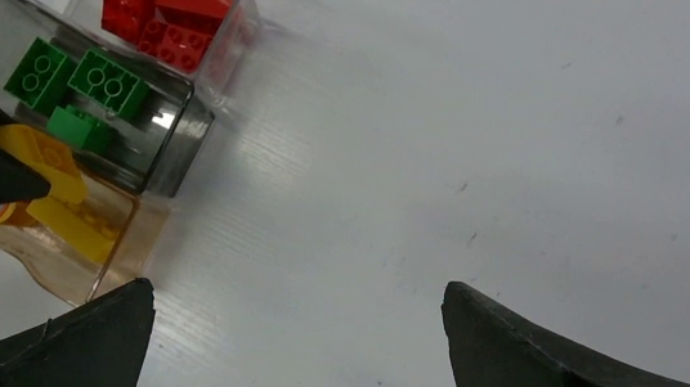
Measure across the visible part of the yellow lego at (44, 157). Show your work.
Physical span: about 6.4 cm
Opposite edges: (8, 124), (85, 196)
Span in pixels = sqrt((85 - 8)^2 + (196 - 124)^2) = 105 px
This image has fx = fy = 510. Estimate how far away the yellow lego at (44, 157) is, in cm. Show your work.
Distance from the camera = focal length * physical span / span in pixels = 510 * 6.4 / 105 = 31.1 cm
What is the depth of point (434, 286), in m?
0.36
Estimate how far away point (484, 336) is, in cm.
11.2
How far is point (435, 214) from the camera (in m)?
0.37
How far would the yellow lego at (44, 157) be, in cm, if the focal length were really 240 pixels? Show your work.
Distance from the camera = focal length * physical span / span in pixels = 240 * 6.4 / 105 = 14.6 cm
